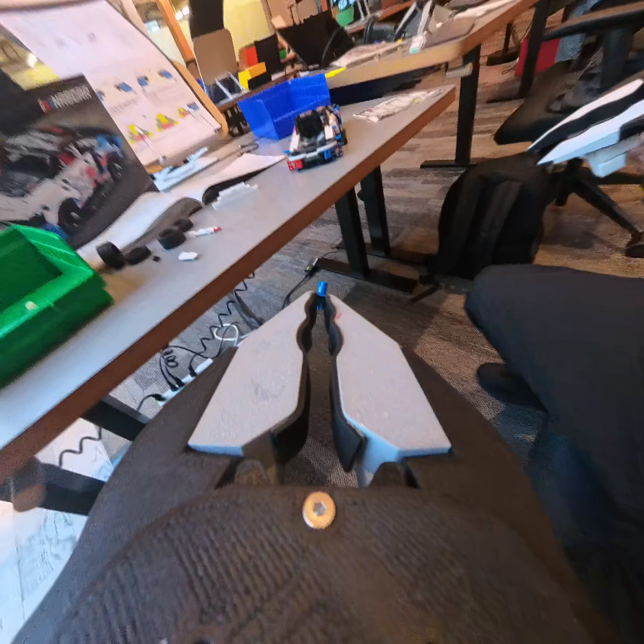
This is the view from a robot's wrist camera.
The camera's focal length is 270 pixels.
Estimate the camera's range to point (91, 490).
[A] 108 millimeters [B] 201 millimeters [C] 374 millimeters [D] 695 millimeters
D
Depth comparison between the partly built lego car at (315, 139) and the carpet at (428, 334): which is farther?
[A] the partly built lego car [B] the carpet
B
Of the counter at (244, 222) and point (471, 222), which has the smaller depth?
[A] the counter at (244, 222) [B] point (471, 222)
A
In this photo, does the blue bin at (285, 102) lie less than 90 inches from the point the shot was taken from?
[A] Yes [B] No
A
